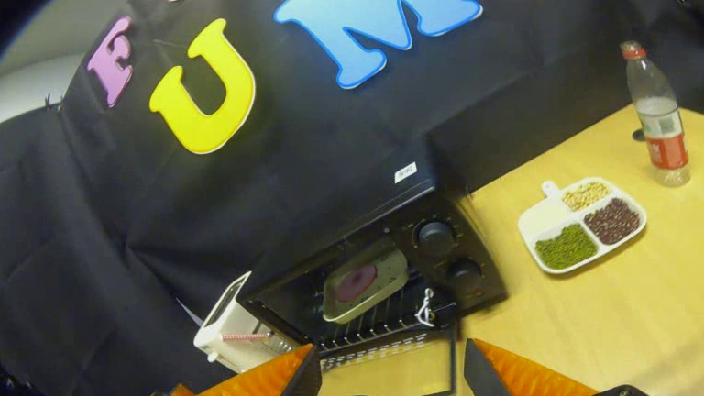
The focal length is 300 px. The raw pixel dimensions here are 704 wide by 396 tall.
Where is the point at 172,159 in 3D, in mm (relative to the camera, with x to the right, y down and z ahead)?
(-477, -128, 673)

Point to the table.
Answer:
[694,303]

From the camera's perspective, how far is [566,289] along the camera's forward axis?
248 mm

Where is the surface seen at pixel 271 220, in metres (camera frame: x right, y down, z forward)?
(-0.195, 0.058, 0.695)

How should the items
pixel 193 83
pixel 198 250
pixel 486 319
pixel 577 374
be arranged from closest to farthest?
pixel 577 374 < pixel 486 319 < pixel 193 83 < pixel 198 250

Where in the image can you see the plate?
(364, 284)

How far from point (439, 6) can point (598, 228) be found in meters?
0.510

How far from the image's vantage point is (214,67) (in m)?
0.561

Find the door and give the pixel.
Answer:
(391, 380)

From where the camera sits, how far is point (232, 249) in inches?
29.81

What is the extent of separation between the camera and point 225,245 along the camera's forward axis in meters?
0.756

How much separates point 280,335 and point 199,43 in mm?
718

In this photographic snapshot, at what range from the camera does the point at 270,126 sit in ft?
1.970

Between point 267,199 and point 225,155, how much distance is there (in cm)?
15.9

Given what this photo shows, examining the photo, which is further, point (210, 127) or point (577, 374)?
point (210, 127)

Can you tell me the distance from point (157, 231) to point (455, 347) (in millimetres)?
896

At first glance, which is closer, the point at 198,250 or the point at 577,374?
the point at 577,374

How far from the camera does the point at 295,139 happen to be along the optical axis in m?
0.603

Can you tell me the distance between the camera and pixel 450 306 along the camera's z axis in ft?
1.045

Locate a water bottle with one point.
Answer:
(658, 120)

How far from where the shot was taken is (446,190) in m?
0.268
